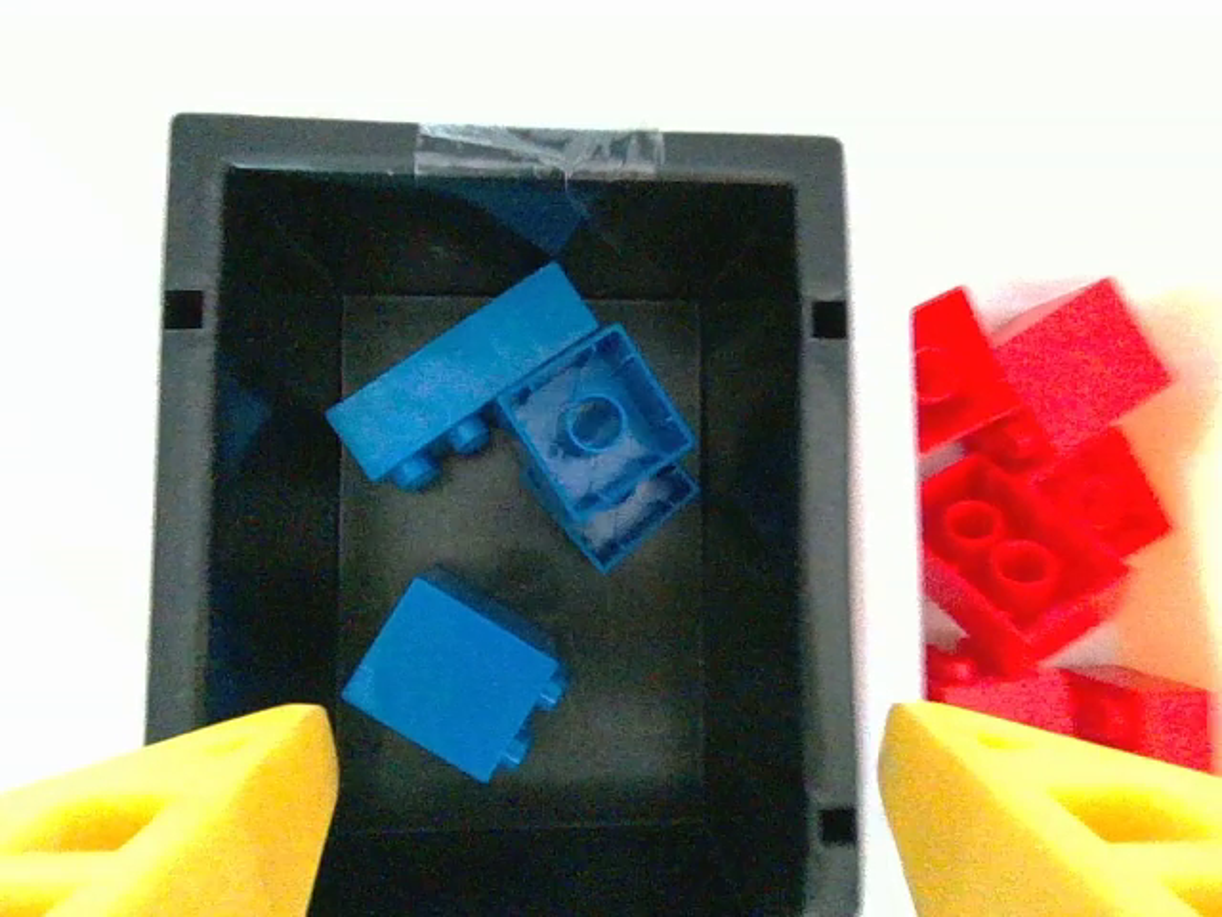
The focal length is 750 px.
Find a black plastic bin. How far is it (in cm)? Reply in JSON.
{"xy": [684, 784], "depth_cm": 20.2}
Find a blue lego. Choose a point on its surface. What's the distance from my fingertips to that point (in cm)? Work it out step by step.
Where the fingertips would meet: at (606, 744), depth: about 9.3 cm
Blue lego: at (455, 673), depth: about 16.7 cm
Ahead = object depth - fingertip depth = 16.7 - 9.3 = 7.4 cm
Right of the fingertips: about -3.3 cm
Down from the fingertips: about 1.2 cm
Total distance = sqrt(ahead^2 + right^2 + down^2) = sqrt(7.4^2 + (-3.3)^2 + 1.2^2) = 8.2 cm
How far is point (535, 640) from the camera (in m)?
0.18
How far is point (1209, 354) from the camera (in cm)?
18.5
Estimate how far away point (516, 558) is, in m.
0.20
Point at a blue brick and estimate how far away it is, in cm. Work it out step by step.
Pixel: (596, 425)
Opposite edges: (550, 363), (635, 489)
Size in pixels = sqrt((635 - 550)^2 + (489 - 363)^2) = 152 px
Actual size: about 3.5 cm
Distance from the camera = focal length * actual size / size in pixels = 750 * 3.5 / 152 = 17.3 cm
